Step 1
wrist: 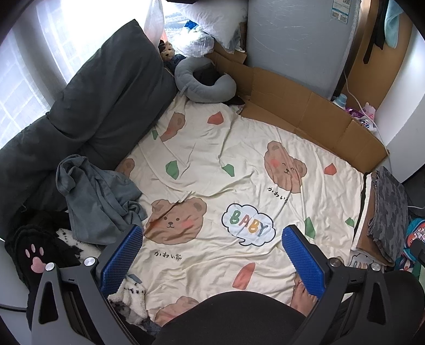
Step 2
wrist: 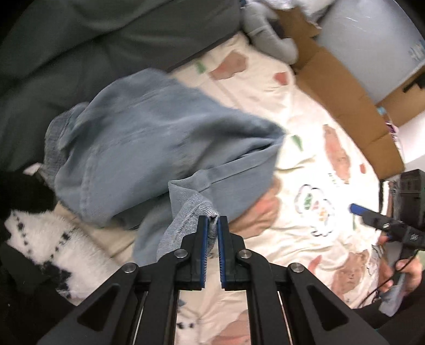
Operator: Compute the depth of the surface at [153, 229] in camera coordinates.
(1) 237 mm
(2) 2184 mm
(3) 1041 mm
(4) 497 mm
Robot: 1
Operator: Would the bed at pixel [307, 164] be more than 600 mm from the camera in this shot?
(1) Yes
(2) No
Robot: 2
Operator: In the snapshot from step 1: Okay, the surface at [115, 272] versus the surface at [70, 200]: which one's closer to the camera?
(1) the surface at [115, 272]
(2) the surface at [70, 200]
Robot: 1
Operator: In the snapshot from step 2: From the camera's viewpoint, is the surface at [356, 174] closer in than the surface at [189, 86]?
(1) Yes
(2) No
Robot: 2
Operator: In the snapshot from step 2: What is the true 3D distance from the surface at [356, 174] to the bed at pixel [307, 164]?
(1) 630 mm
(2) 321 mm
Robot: 2
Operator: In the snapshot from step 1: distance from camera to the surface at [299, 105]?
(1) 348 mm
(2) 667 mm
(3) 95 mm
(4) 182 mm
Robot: 2
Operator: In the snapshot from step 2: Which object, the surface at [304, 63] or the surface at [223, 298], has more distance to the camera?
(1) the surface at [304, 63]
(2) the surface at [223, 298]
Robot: 1
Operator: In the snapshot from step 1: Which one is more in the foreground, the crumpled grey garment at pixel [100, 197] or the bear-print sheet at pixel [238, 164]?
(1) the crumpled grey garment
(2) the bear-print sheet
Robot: 1
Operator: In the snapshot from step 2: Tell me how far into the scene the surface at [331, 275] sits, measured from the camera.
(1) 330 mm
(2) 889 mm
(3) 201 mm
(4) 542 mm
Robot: 1
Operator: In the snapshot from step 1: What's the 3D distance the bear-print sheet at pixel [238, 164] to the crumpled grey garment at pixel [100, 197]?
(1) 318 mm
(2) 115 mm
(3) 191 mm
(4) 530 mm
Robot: 4
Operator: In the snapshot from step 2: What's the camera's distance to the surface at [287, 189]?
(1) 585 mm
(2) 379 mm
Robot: 2
